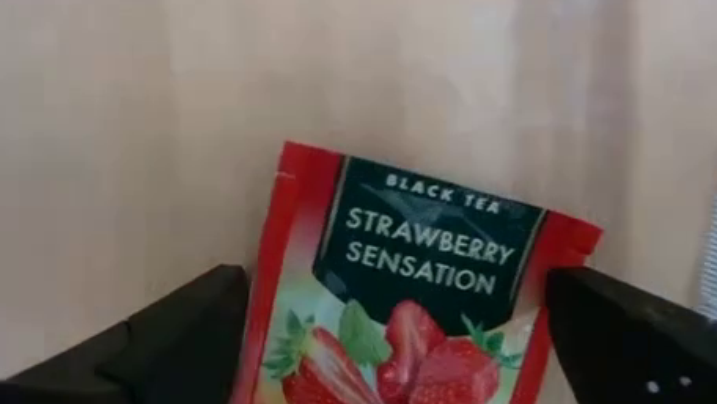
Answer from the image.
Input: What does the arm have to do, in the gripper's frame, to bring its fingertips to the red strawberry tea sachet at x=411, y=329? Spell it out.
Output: right by zero centimetres; down by one centimetre; back by one centimetre
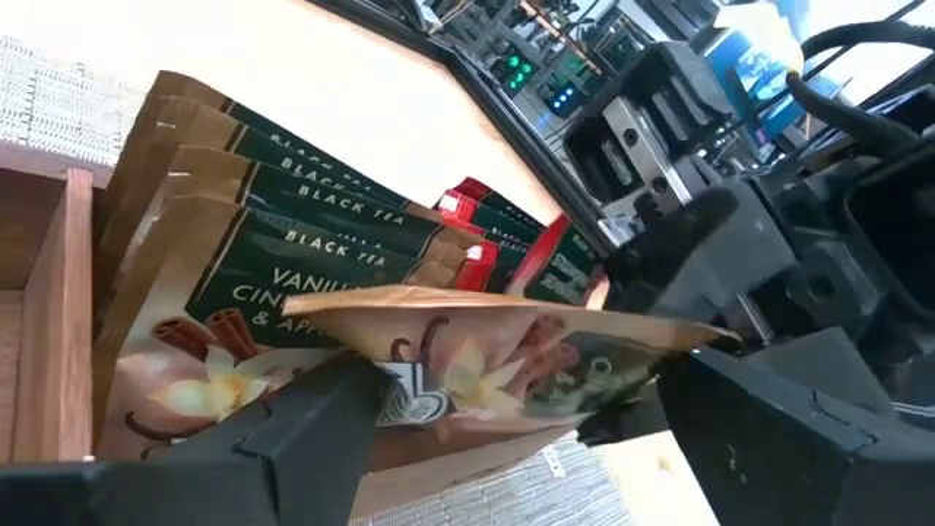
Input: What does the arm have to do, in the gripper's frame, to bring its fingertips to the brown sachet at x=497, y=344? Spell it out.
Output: left by one centimetre; up by one centimetre; back by two centimetres
